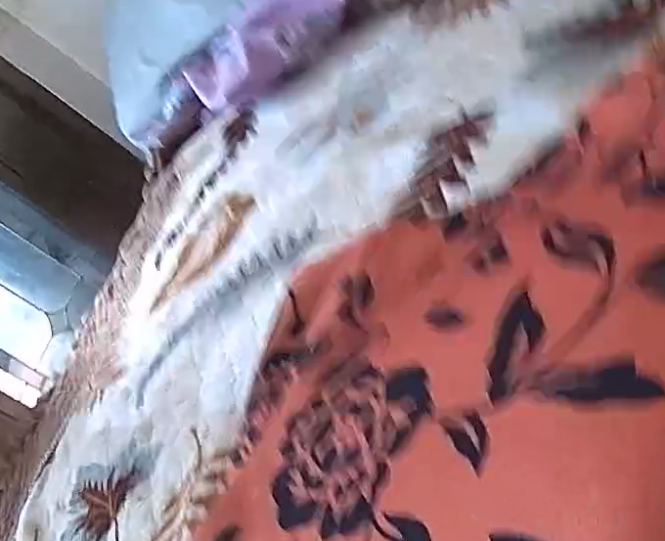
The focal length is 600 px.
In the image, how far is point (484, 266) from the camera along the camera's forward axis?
0.681 ft

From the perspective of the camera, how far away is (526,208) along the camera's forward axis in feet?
0.701

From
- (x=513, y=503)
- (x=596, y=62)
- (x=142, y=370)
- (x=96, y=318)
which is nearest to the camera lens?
(x=513, y=503)

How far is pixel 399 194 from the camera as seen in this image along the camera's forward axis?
40.0cm

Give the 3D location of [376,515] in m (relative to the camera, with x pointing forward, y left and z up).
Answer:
(0.173, -0.013, -0.075)

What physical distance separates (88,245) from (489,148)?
3.373 feet

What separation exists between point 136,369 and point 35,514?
0.588ft

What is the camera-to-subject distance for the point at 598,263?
0.168 metres

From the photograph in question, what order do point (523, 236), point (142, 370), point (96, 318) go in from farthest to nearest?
point (96, 318)
point (142, 370)
point (523, 236)

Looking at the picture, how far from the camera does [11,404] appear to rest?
3.187 ft

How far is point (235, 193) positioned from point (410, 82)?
0.709 ft

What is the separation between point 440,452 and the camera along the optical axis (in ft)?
0.557

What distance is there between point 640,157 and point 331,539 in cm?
16.4

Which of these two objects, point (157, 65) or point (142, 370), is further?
point (157, 65)

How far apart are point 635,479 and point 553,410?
3.2cm

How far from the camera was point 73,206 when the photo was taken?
1181mm

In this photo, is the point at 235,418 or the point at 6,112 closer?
the point at 235,418

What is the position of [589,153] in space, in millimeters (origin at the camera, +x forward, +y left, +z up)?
(204, -92, 46)

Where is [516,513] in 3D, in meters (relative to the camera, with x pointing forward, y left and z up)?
(0.139, -0.047, -0.061)

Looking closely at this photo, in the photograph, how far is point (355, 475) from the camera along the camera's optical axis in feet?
0.627

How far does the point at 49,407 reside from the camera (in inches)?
26.44

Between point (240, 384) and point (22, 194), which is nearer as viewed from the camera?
point (240, 384)
